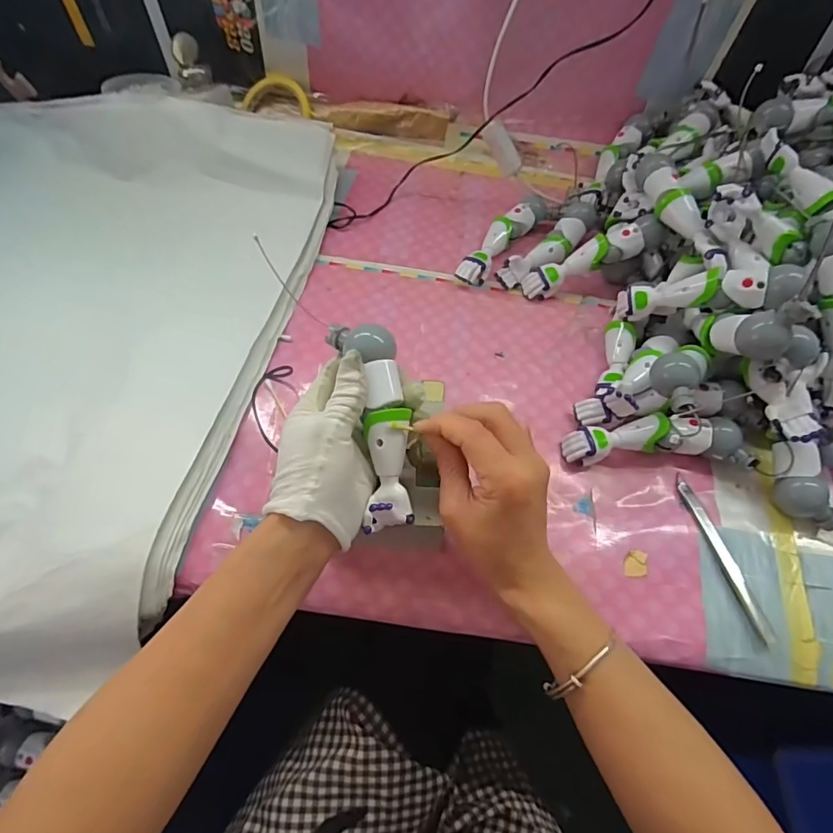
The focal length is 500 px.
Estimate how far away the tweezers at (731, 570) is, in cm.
38.7
